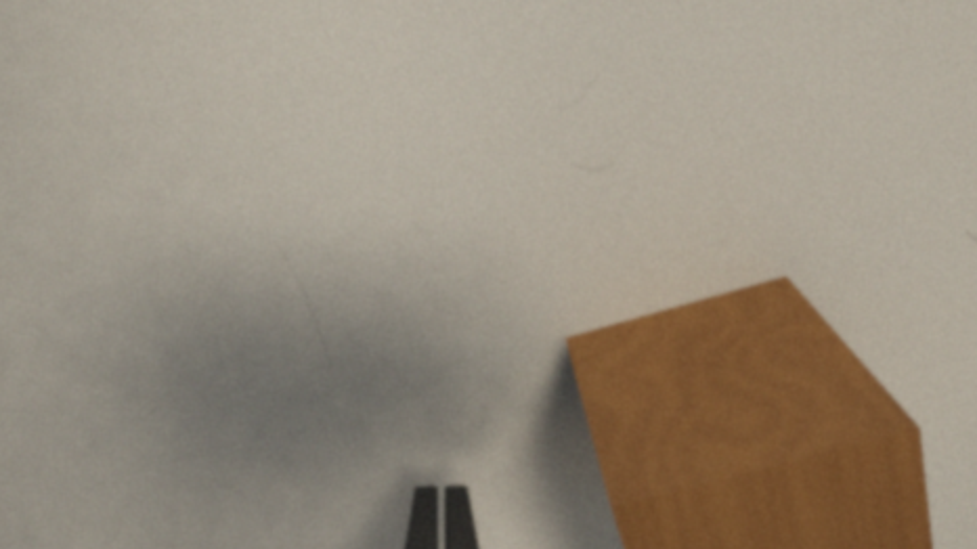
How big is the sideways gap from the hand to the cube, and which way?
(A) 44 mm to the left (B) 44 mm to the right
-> B
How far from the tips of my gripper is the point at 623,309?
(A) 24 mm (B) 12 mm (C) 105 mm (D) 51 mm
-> D
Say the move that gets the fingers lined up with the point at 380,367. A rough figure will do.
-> 12 mm to the left and 19 mm up
